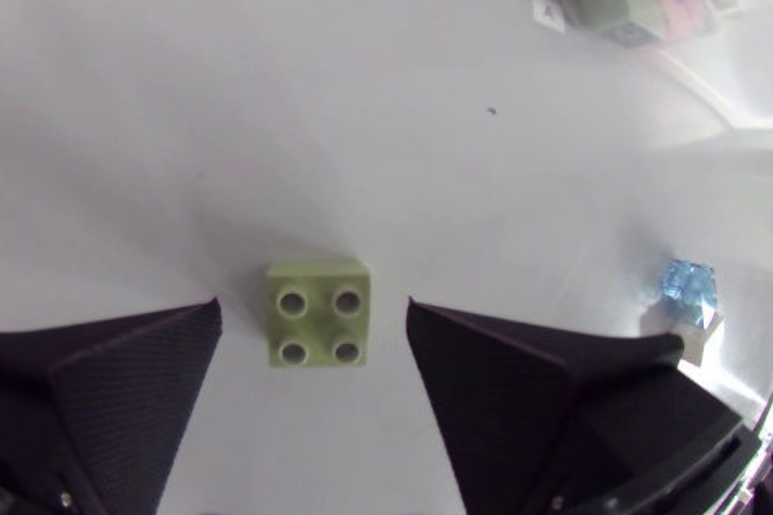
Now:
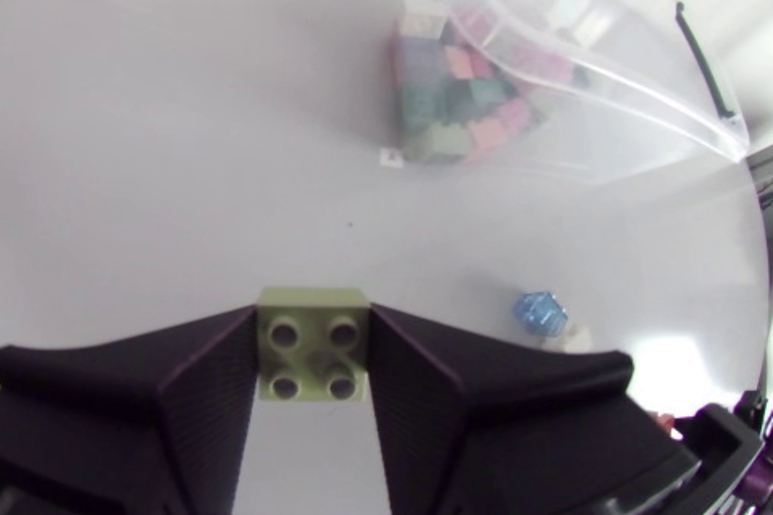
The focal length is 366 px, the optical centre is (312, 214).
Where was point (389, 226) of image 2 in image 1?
[546, 126]
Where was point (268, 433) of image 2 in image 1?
[308, 461]
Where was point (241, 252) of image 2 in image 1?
[276, 147]
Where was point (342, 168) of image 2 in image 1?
[473, 10]
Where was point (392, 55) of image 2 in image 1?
out of view
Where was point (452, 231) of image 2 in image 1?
[620, 153]
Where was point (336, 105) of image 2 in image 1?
out of view
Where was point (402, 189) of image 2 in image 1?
[563, 67]
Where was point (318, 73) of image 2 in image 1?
out of view
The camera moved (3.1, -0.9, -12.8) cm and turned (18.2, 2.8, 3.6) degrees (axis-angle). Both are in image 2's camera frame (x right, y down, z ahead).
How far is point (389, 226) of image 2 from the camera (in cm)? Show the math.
Same point in image 1: (546, 126)
Lens distortion: too large to triangulate
Depth by eye ≈ 26.1 cm
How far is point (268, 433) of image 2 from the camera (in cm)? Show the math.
Same point in image 1: (308, 461)
Lens distortion: too large to triangulate
Depth by eye ≈ 22.1 cm
